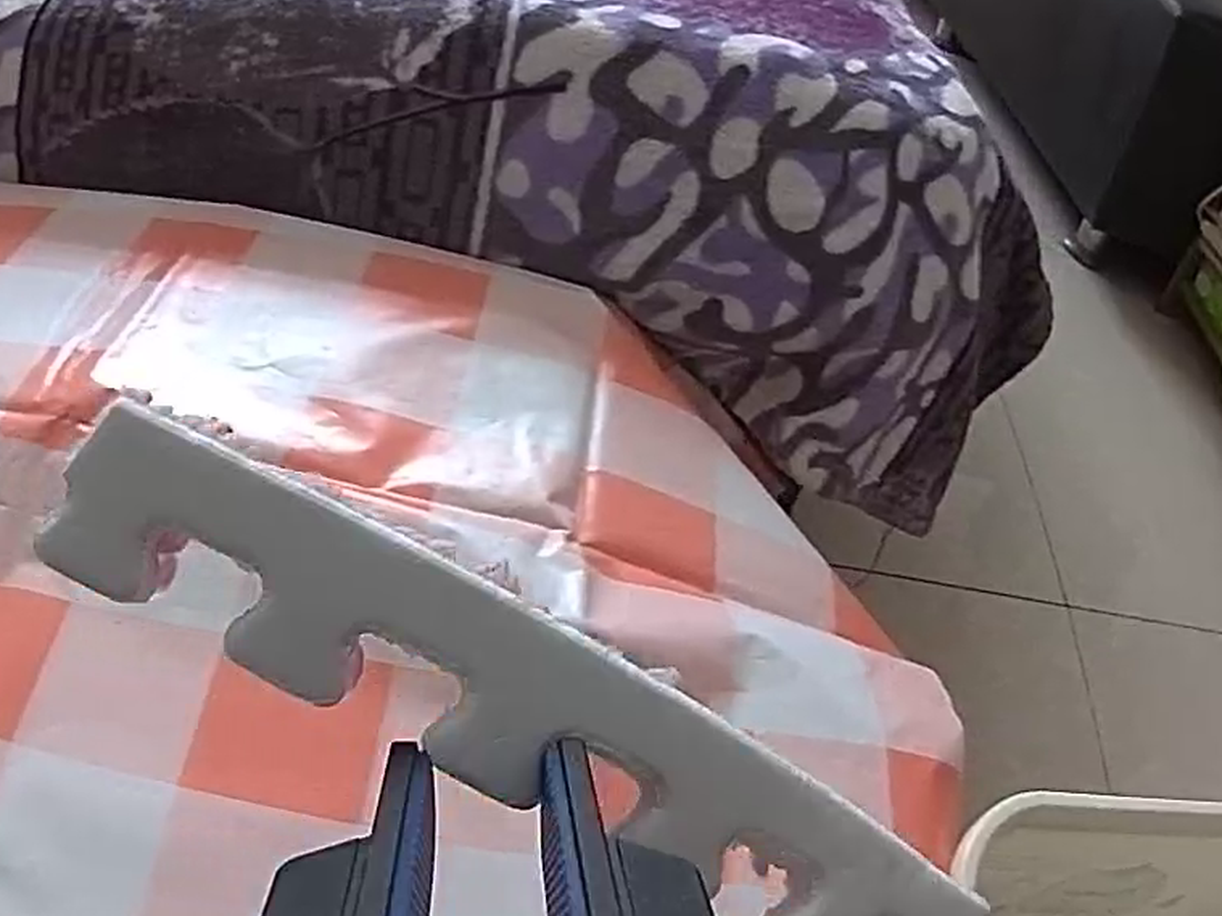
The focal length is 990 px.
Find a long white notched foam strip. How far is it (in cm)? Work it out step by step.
Location: (153, 480)
Opposite edges: (481, 789), (567, 625)
Size in pixels = sqrt((567 - 481)^2 + (789 - 625)^2) = 185 px
Real size: about 2.3 cm
Depth = focal length * real size / size in pixels = 990 * 2.3 / 185 = 12.3 cm
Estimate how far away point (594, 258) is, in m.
0.480
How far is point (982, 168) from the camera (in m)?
0.468
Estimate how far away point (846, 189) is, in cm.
45.2
